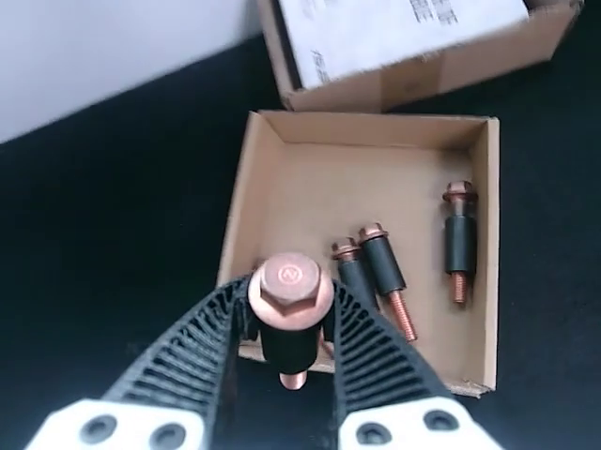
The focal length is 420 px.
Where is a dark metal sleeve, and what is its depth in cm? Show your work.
Location: (378, 252)
Edges: (373, 238), (392, 289)
Size in the image = sqrt((392 - 373)^2 + (289 - 238)^2) = 54 px
Real size ≈ 3.3 cm
Distance = focal length * real size / size in the image = 420 * 3.3 / 54 = 25.7 cm
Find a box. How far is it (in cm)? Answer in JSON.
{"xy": [322, 173], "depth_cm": 30.1}
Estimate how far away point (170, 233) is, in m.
0.321
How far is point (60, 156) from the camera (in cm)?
36.8
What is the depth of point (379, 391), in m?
0.087
